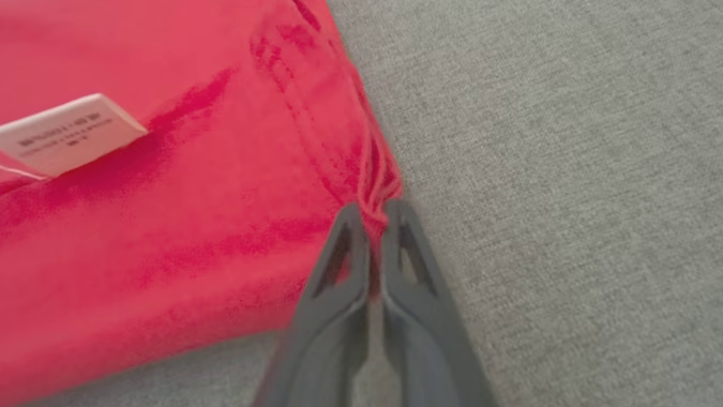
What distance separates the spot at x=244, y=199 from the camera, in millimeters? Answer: 137 millimeters.
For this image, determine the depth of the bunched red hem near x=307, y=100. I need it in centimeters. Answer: 15.2 centimeters.
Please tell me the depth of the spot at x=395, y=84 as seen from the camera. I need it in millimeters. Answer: 153 millimeters.
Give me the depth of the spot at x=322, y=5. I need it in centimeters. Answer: 17.3 centimeters.
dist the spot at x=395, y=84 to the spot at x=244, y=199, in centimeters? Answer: 5.5 centimeters.
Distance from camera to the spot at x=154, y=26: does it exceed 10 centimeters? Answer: Yes.
